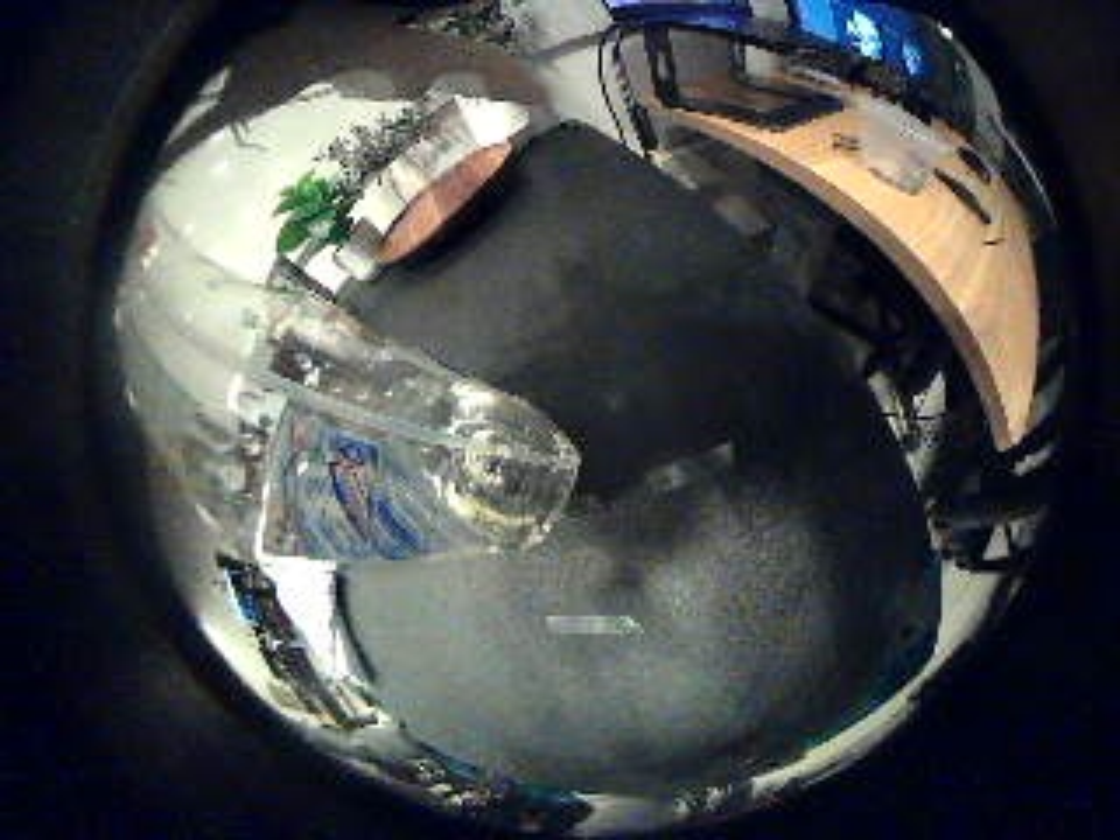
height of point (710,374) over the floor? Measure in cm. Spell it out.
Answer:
zero centimetres
